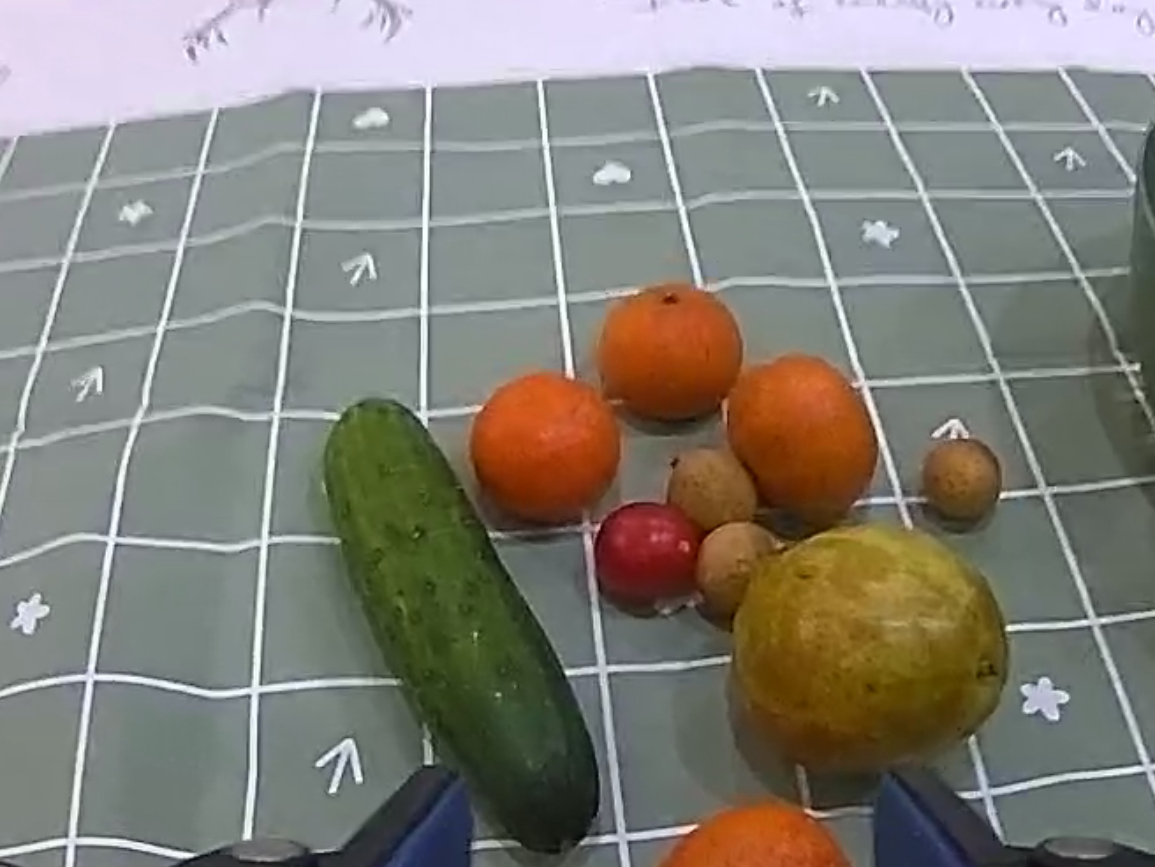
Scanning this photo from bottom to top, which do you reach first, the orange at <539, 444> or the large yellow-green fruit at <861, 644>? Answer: the large yellow-green fruit
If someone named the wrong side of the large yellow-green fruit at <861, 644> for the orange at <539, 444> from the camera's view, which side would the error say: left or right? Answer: right
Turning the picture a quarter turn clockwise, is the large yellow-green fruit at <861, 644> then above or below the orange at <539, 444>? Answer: below
